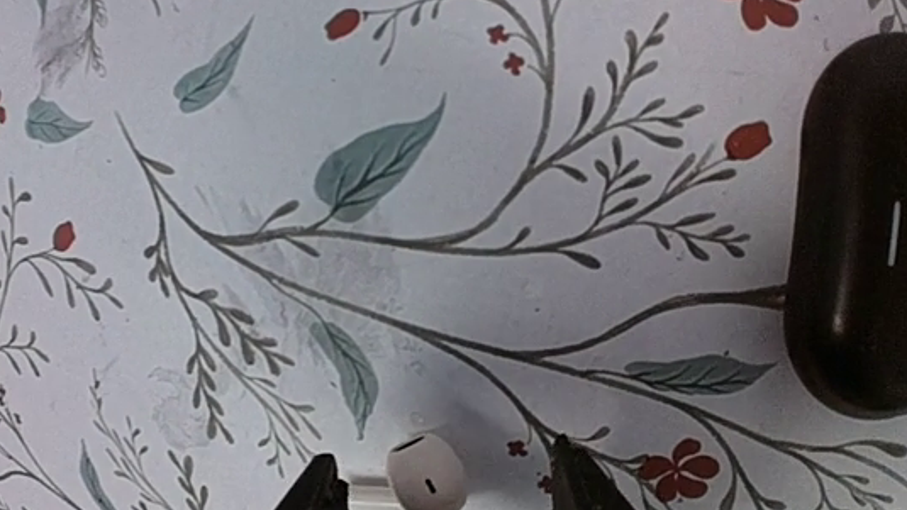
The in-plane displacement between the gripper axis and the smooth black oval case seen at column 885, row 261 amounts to 6.7cm right and 4.6cm up.
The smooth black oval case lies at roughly 7.1cm from the camera.
